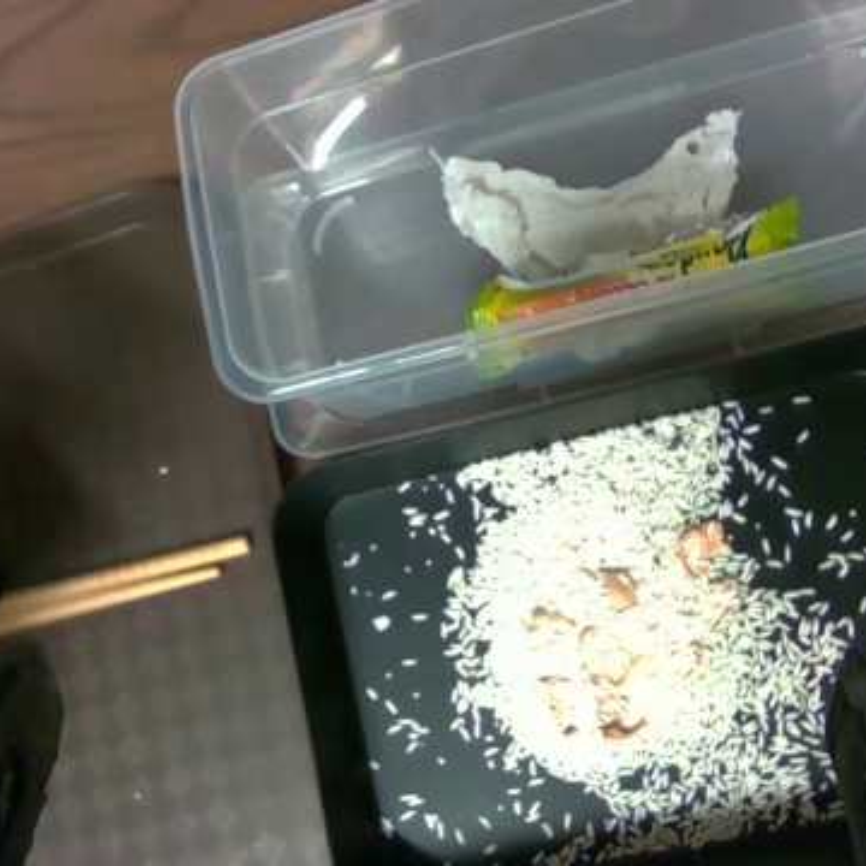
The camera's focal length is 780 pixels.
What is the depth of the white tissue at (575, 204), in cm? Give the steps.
Real size ≈ 11.8 cm
Edge pixels: (457, 225), (736, 177)
Size in pixels = √((736 − 457)² + (225 − 177)²) = 283 px
Depth = focal length × real size / size in pixels = 780 × 11.8 / 283 = 32.5 cm
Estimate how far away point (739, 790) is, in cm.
30.3
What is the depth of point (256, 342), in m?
0.276
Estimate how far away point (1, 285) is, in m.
0.398
